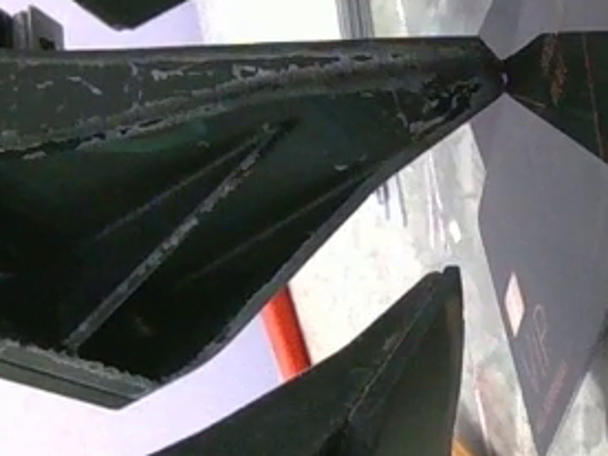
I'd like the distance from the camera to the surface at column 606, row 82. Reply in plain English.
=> Estimated at 12.4cm.
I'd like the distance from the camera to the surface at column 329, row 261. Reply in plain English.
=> Estimated at 41.0cm.
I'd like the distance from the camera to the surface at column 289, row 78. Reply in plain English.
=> Estimated at 14.6cm.
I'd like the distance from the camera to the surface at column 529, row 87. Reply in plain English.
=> Estimated at 15.4cm.
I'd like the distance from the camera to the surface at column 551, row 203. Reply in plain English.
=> Estimated at 15.4cm.
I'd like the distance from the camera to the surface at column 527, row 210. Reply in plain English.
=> Estimated at 16.6cm.
